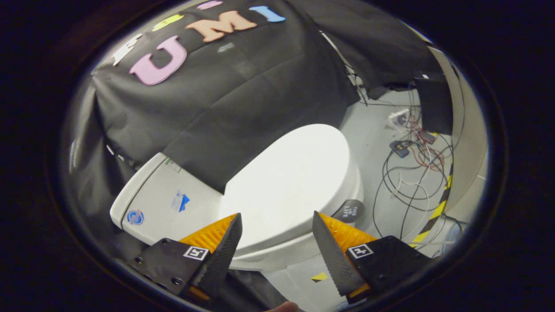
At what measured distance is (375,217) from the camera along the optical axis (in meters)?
0.41

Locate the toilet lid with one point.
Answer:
(289,181)

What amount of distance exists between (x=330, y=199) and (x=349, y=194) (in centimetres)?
5.3

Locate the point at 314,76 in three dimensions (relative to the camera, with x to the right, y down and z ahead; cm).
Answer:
(21.7, -55.0, 73.3)

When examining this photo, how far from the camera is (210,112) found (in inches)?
23.33

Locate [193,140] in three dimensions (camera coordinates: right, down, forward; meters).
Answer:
(-0.396, -0.084, 0.600)

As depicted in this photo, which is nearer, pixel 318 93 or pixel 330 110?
pixel 318 93

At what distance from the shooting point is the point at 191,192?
403mm

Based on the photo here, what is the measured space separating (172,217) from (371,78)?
61.64 inches

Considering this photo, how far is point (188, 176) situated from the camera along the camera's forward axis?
0.45m

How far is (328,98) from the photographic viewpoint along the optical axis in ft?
2.73

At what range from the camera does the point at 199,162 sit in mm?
640

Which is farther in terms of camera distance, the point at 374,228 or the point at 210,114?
the point at 210,114

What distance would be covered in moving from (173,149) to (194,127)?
0.533 feet

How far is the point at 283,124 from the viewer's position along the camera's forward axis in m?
0.76

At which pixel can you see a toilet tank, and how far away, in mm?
[161, 198], 286 mm

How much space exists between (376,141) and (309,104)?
0.47 meters

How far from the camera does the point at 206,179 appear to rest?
0.68 metres
